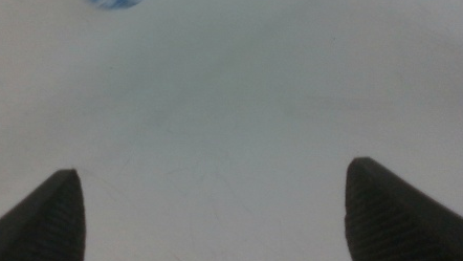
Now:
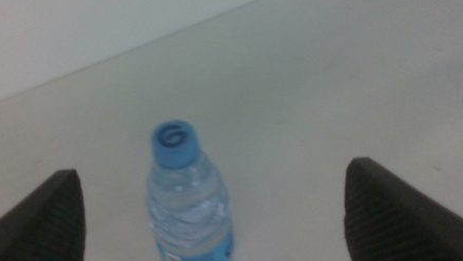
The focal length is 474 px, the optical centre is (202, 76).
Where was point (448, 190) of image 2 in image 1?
[322, 7]
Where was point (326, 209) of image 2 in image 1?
[214, 41]
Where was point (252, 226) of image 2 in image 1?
[146, 68]
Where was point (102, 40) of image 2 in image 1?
out of view
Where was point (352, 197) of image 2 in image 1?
on the gripper
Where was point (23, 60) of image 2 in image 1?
out of view
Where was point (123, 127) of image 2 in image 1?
out of view
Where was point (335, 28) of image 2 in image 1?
out of view
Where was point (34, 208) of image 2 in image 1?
on the gripper
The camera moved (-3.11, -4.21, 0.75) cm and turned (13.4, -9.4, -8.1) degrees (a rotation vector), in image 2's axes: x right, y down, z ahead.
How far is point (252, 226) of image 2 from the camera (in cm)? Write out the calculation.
Match in image 1: (146, 68)
Lens distortion: small
Without the rotation = (146, 68) rotated by (-13.4, 9.4, 8.1) degrees = (217, 178)
Disparity in y = 178 - 226 = -48 px
Pixels from centre = 178 - 76 = 102 px
Depth = (focal length * move down - pixels from centre * move ahead) / disparity = (474 * (-4.21) - 102 * 0.75) / (-48) = (-1995.54 - 76.5) / (-48) = -2072.04 / (-48) = 43.2 cm
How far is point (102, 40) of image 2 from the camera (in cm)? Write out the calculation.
Match in image 1: out of view, so can't triangulate
Estimated depth ≈ 61.8 cm
